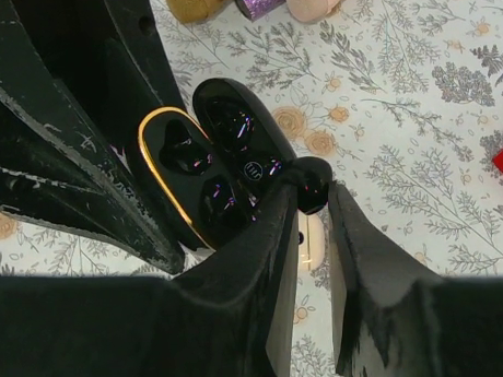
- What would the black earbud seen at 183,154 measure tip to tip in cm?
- About 1.7 centimeters
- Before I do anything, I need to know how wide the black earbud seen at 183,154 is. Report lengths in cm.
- About 1.2 centimeters
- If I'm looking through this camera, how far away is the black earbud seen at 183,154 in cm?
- About 15.3 centimeters
